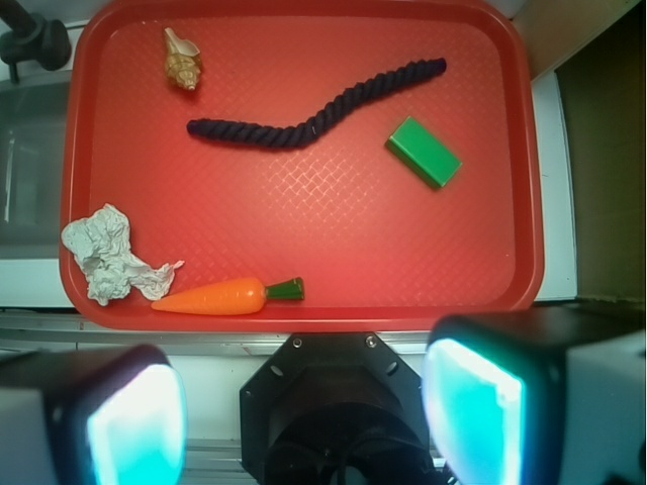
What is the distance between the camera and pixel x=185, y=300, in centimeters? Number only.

26.7

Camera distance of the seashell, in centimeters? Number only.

25.9

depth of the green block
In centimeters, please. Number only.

27.6

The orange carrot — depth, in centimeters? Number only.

26.4

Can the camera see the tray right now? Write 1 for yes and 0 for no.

1

